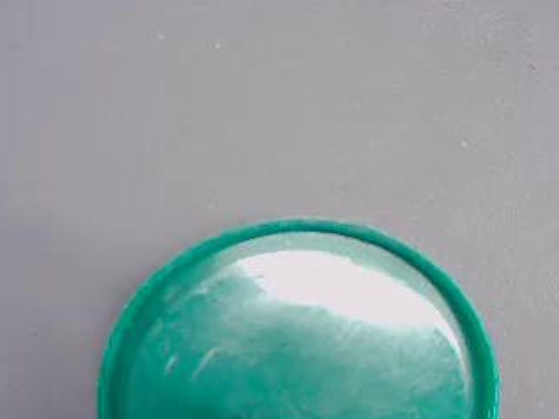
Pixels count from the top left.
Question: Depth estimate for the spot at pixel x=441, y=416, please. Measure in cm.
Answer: Maybe 9.3 cm.

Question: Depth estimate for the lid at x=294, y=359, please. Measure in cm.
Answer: Maybe 9.7 cm.

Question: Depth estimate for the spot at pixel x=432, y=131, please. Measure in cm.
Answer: Maybe 10.5 cm.

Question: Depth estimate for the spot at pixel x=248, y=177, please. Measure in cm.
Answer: Maybe 10.6 cm.

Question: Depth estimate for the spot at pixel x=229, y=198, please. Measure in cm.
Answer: Maybe 10.6 cm.

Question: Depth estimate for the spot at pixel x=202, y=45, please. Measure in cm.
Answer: Maybe 11.1 cm.

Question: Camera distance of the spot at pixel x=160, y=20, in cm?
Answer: Maybe 11.2 cm.

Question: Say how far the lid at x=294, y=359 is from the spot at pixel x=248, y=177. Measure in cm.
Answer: About 3.9 cm, straight-line.

